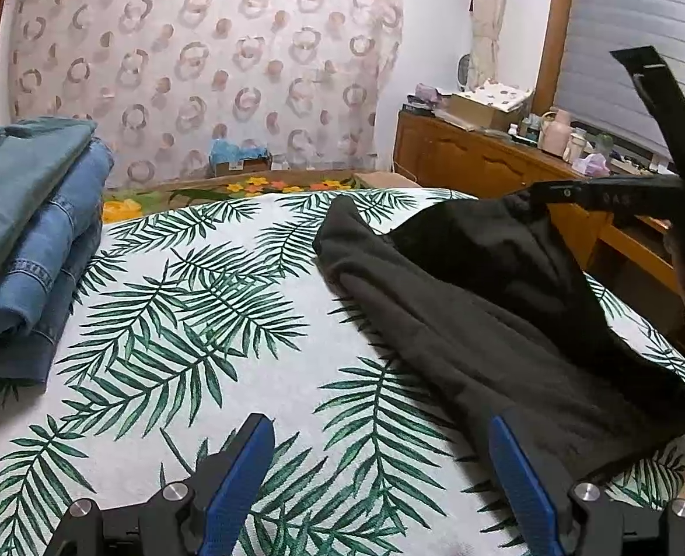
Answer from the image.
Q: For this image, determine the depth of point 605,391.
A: The scene depth at point 605,391 is 7 inches.
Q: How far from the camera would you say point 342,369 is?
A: The distance between the lens and point 342,369 is 8 inches.
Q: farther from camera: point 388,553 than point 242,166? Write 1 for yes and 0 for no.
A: 0
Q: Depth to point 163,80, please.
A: Along the camera's viewing axis, point 163,80 is 58 inches out.
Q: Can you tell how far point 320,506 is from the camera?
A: The range from the camera to point 320,506 is 5 inches.
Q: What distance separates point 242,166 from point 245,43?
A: The real-world distance between point 242,166 and point 245,43 is approximately 27 inches.
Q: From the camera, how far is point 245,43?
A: The distance between the camera and point 245,43 comes out to 61 inches.
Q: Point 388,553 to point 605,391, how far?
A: The segment joining point 388,553 and point 605,391 has a length of 7 inches.
